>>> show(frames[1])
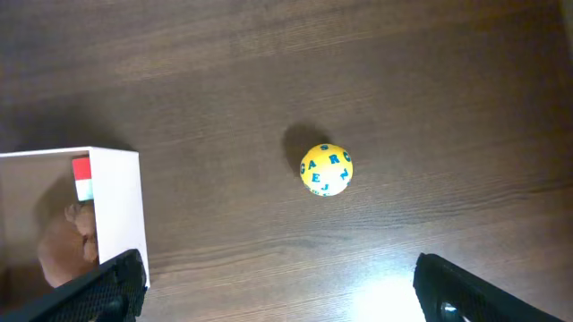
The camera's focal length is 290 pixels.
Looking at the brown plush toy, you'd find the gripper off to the right in this shot.
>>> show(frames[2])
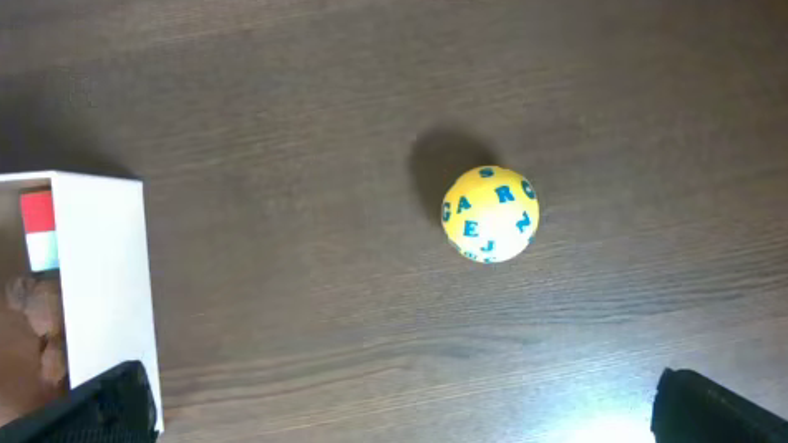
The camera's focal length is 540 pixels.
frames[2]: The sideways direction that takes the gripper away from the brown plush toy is right.
